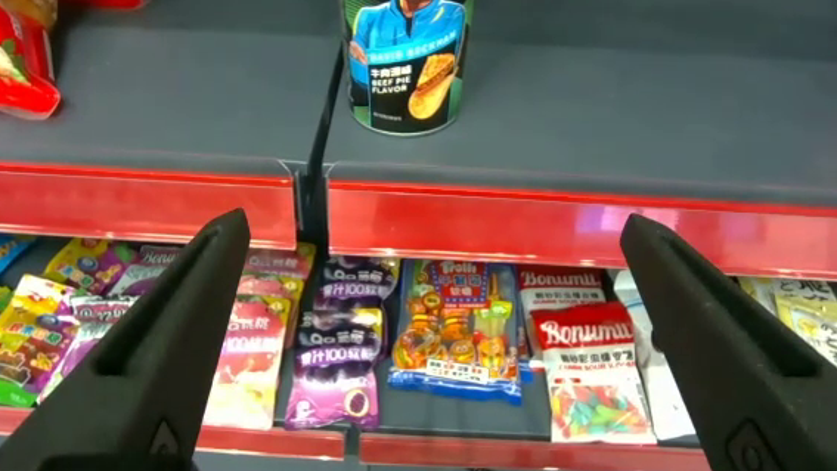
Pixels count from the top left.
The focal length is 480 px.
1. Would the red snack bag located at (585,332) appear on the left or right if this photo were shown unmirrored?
Right.
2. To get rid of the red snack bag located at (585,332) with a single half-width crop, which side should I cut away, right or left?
Right.
